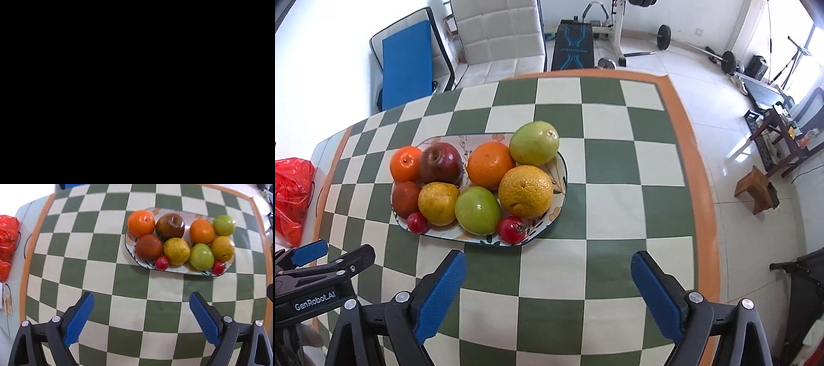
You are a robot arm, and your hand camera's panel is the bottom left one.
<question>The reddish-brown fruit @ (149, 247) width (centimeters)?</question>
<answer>approx. 5.4 centimeters</answer>
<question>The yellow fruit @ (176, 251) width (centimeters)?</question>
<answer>approx. 5.1 centimeters</answer>
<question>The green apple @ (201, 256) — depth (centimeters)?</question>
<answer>approx. 23.2 centimeters</answer>
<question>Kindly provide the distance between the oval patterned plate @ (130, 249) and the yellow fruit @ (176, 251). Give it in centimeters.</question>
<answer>approx. 9.9 centimeters</answer>
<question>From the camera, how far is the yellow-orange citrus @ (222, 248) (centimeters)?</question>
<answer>approx. 22.4 centimeters</answer>
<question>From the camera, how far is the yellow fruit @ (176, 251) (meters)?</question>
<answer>approx. 0.229 meters</answer>
